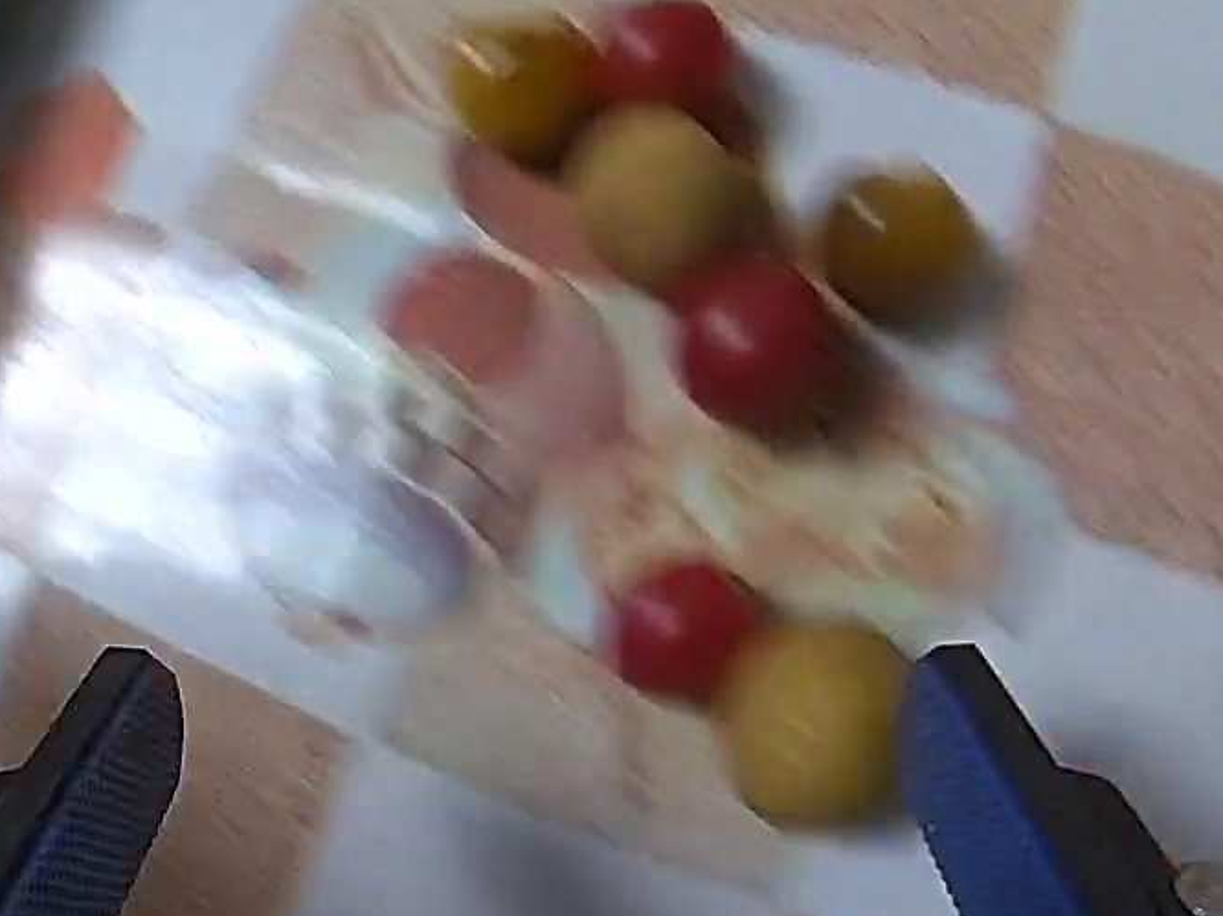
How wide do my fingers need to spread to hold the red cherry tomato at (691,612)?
roughly 1.6 cm
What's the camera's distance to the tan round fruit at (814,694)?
roughly 12.8 cm
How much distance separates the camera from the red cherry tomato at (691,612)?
roughly 13.9 cm
